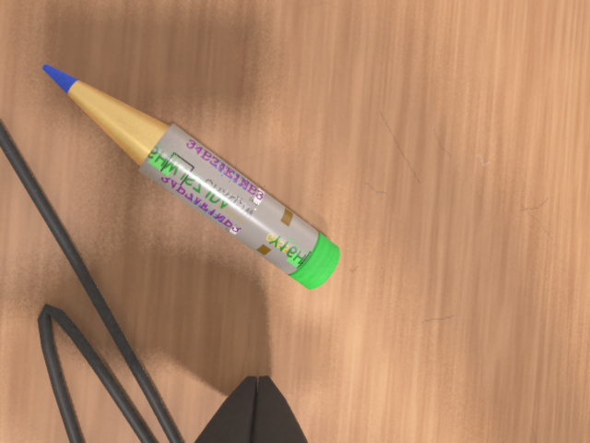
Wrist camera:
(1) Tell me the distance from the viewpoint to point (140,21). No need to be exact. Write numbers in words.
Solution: Fifteen centimetres
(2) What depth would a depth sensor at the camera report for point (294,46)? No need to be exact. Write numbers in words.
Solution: Seventeen centimetres
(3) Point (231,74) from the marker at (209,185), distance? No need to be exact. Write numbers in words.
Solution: Four centimetres
